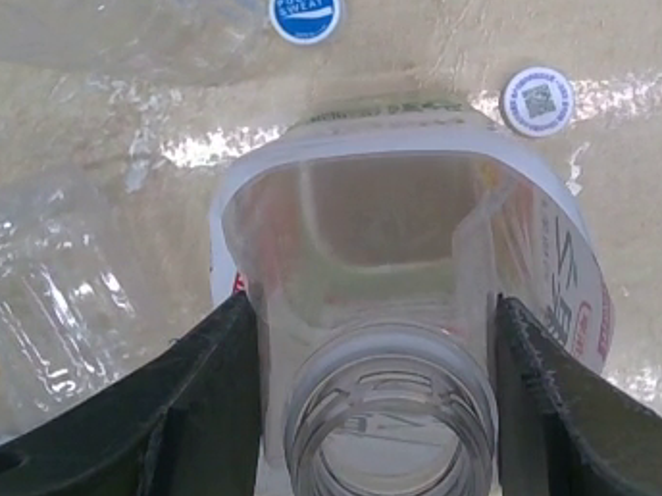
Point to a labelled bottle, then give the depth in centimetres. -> (372,222), 16 centimeters
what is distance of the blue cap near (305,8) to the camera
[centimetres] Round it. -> 30 centimeters.
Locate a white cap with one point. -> (535,97)
